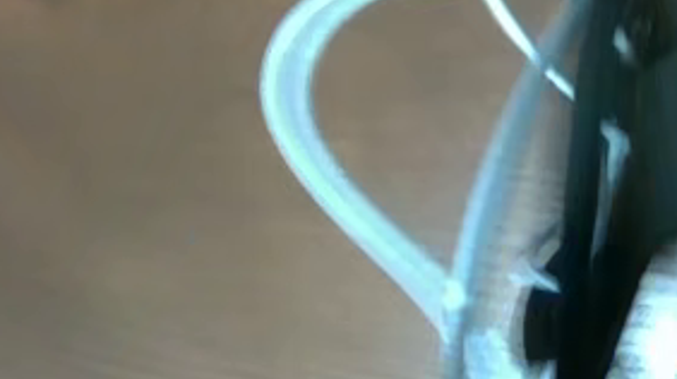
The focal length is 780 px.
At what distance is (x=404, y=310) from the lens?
251mm

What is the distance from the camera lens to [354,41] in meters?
0.24

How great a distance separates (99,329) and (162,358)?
3.5cm

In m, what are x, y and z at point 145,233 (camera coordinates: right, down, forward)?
(-0.070, 0.017, 0.312)

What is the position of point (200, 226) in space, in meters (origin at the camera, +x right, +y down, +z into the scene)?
(-0.048, 0.014, 0.295)

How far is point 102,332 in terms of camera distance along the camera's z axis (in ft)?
1.12

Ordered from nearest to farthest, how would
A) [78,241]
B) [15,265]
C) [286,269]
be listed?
[286,269], [78,241], [15,265]

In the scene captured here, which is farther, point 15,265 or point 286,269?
point 15,265

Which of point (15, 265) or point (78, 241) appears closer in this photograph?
point (78, 241)

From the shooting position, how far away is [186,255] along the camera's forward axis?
302 millimetres

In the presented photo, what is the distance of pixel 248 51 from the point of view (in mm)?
263

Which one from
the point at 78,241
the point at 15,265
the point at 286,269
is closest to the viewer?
the point at 286,269

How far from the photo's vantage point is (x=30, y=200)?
348 mm

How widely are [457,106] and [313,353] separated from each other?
0.11 meters

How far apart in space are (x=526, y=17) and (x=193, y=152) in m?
0.13

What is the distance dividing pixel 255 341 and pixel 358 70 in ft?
0.36

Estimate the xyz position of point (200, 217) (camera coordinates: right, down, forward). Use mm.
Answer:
(-47, 10, 293)

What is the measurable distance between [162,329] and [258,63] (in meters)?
0.12

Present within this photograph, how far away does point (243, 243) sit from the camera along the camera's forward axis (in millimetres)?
284

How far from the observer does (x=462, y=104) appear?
22.1 cm

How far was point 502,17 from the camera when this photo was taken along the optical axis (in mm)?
208

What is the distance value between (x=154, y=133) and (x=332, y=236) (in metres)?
0.08
